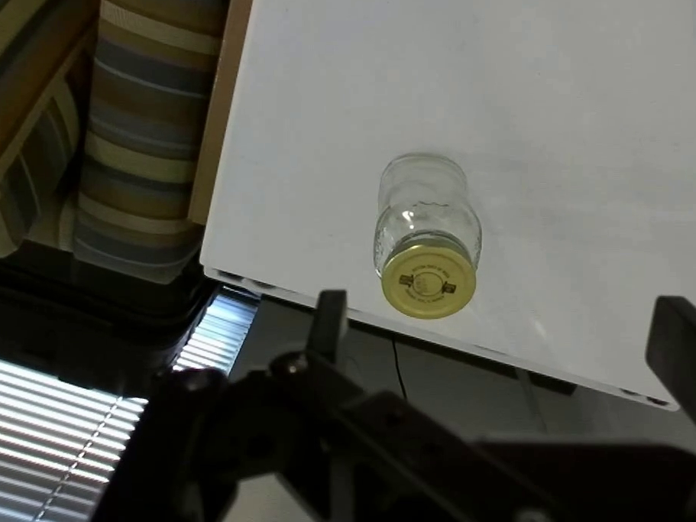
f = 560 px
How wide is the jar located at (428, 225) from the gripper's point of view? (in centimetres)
I'd say 7.6 centimetres.
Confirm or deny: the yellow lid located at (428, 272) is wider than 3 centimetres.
Yes.
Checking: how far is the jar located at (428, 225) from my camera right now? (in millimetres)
The camera is 392 millimetres from the jar located at (428, 225).
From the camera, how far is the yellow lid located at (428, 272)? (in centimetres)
It's 38.3 centimetres away.
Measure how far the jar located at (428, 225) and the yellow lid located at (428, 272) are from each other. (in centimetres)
That's roughly 3.4 centimetres.
